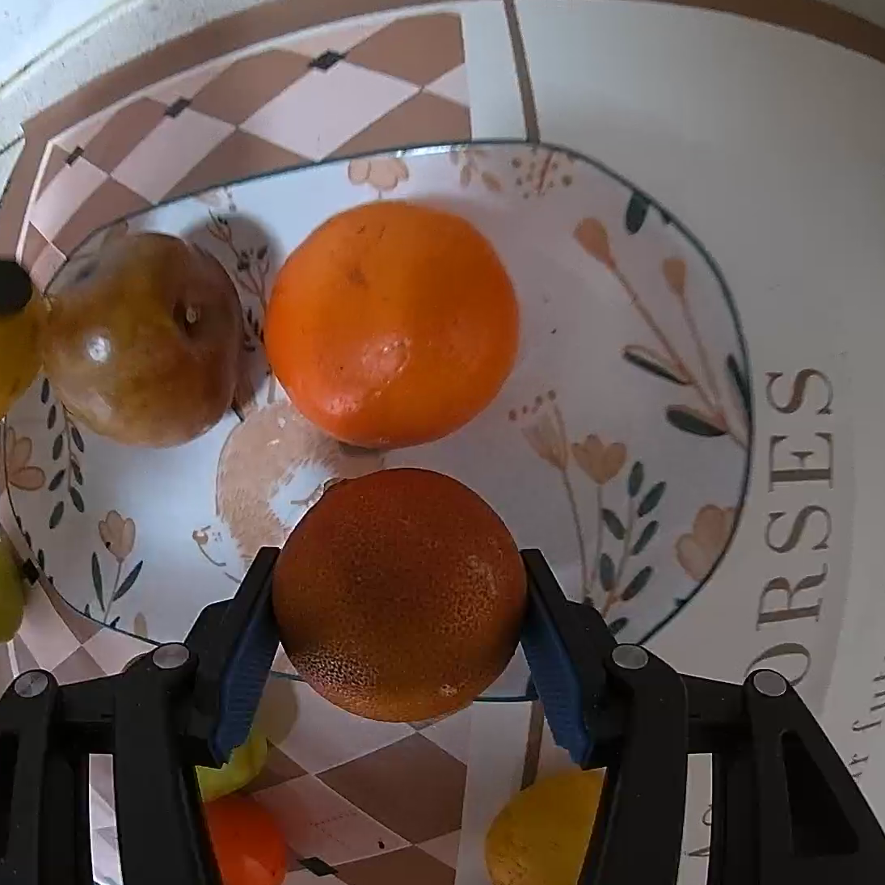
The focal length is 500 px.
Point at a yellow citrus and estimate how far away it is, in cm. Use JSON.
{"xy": [535, 844], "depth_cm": 9.9}
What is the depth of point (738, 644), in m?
0.125
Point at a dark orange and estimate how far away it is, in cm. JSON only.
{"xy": [399, 594], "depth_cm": 8.5}
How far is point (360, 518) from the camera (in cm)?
9.3
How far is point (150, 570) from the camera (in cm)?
16.6
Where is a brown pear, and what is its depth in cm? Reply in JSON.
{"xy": [143, 338], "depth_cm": 11.0}
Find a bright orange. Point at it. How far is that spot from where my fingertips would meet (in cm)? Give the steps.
Where the fingertips would meet: pixel (402, 569), depth ≈ 12.9 cm
Bright orange: pixel (393, 322), depth ≈ 10.1 cm
Forward = object depth − fingertip depth = 10.1 − 12.9 = -2.8 cm
Right of the fingertips ≈ -0.2 cm
Down from the fingertips ≈ -5.9 cm
Straight-line distance = √(forward² + right² + down²) = √((-2.8)² + (-0.2)² + (-5.9)²) = 6.5 cm
